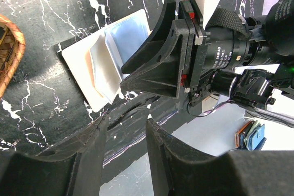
Which side would I find the woven tray @ [7, 73] on relative to my fingers, left or right? Reply in plain English.
Relative to the gripper, the woven tray @ [7, 73] is on the left.

fingertips to the woven tray @ [7, 73], forward component along the tool axis only? Use meters. Reply in plain English.
The gripper's remaining advance to be level with the woven tray @ [7, 73] is 0.032 m.

